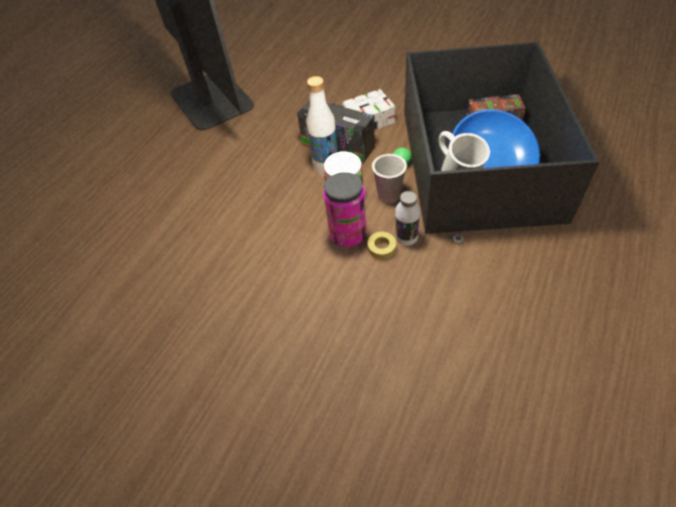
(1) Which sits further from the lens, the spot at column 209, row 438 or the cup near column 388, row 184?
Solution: cup near column 388, row 184
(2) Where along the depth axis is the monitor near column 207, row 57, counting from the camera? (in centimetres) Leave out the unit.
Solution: 116
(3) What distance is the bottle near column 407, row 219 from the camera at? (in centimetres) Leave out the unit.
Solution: 94
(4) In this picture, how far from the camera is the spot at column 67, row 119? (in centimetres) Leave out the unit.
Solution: 136
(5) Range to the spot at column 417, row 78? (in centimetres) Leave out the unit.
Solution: 118
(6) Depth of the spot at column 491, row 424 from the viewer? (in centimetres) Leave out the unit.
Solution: 78
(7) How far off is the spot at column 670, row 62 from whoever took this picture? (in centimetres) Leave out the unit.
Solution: 131
